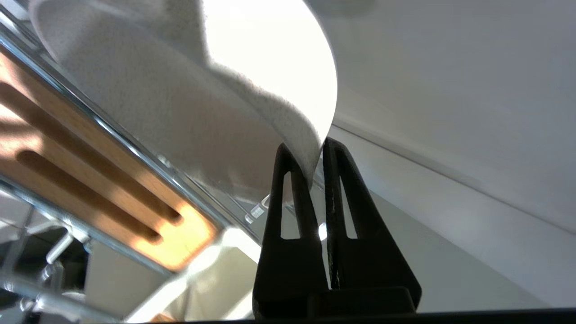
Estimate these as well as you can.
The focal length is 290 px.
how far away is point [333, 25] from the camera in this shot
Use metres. The estimated depth of point [333, 25] from the camera is 0.298 meters.
